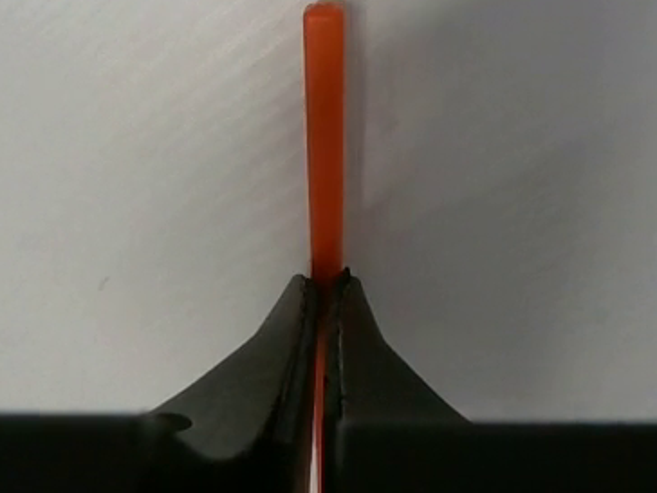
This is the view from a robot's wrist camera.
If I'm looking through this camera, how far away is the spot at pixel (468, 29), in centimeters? About 12.3 cm from the camera.
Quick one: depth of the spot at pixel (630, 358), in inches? Roughly 6.3 in from the viewpoint.
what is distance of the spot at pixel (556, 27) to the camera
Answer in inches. It's 4.8 in away.
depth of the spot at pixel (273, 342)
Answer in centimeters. Looks like 10.5 cm.
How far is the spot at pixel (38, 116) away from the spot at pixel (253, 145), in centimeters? Looks like 4.2 cm.
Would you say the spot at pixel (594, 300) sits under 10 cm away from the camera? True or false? false
